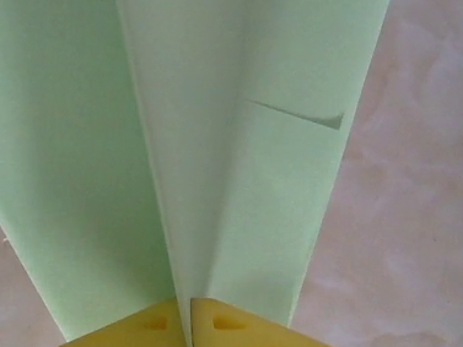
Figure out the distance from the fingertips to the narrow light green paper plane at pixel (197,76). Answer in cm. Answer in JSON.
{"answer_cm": 4.9}
